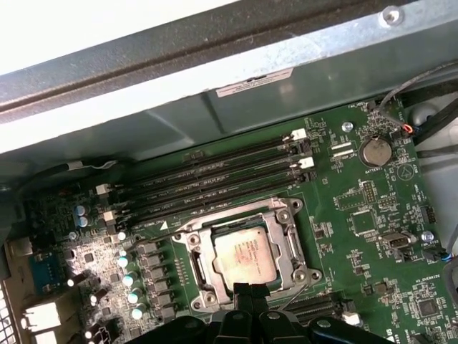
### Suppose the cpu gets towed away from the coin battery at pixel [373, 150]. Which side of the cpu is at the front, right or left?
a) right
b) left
b

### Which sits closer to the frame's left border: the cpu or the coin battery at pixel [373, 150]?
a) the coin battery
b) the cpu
b

